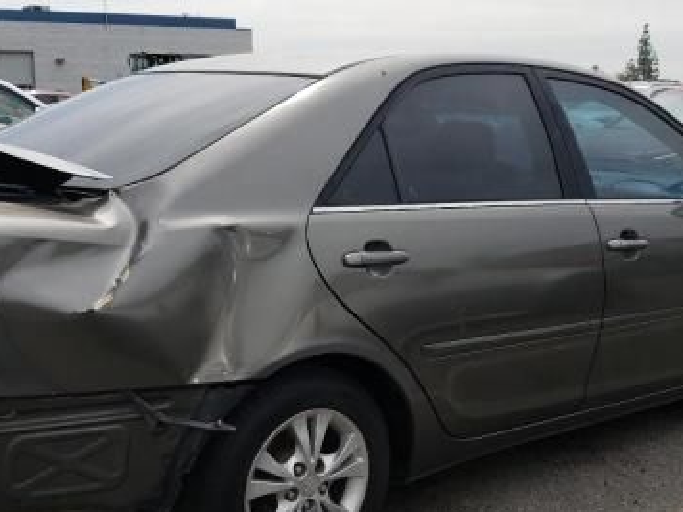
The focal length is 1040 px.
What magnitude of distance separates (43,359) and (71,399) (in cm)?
14

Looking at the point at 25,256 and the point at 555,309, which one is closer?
the point at 25,256

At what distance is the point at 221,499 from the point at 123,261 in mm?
713

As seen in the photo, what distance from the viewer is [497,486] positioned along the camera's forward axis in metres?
3.96

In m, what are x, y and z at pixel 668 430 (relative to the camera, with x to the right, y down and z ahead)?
(1.44, 0.77, 4.63)

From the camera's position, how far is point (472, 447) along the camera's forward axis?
3537 millimetres

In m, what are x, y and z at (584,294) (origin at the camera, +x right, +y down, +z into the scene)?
(0.86, 0.14, 3.73)

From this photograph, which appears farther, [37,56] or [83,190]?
[37,56]

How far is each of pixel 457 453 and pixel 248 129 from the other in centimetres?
130

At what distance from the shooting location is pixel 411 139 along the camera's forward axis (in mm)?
3414

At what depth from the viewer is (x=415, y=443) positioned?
3327 millimetres

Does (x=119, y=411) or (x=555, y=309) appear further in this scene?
(x=555, y=309)

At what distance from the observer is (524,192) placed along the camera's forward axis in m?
3.66

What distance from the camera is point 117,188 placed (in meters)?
2.83

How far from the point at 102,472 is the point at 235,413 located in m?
0.40

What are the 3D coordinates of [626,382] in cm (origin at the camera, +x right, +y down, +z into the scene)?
(109, 49, 402)

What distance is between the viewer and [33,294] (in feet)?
8.25

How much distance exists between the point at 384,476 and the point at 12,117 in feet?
23.3

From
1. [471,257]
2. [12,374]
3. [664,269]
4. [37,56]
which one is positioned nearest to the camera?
[12,374]

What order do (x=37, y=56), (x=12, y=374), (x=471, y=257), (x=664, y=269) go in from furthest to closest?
1. (x=37, y=56)
2. (x=664, y=269)
3. (x=471, y=257)
4. (x=12, y=374)

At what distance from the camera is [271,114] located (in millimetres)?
3153

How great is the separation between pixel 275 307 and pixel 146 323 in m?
0.39

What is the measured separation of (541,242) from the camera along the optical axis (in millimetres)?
3599
